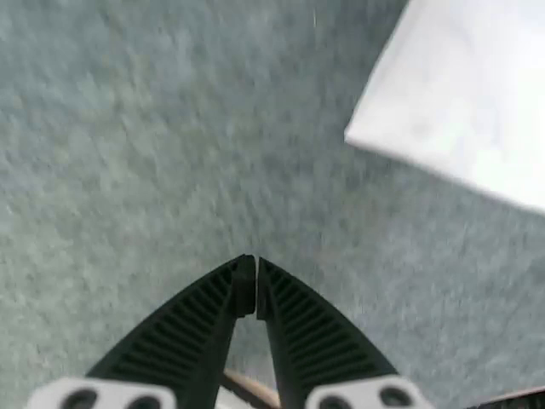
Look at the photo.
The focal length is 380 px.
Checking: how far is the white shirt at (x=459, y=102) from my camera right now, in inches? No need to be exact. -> 8 inches
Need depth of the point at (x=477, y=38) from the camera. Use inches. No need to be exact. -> 8 inches
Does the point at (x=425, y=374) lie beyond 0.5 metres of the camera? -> no
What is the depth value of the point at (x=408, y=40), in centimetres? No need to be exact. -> 20 centimetres
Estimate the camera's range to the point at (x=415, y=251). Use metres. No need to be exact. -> 0.24 metres
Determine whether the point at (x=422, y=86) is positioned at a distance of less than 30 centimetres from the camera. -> yes
